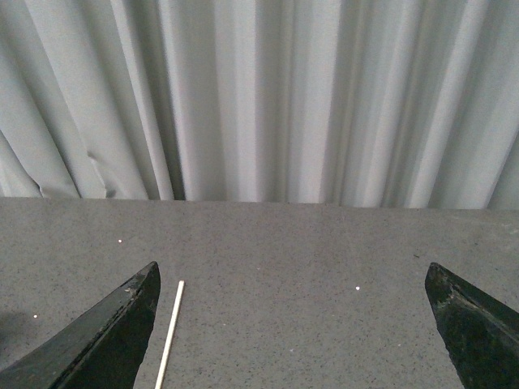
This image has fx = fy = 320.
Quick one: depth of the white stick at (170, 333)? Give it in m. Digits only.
0.409
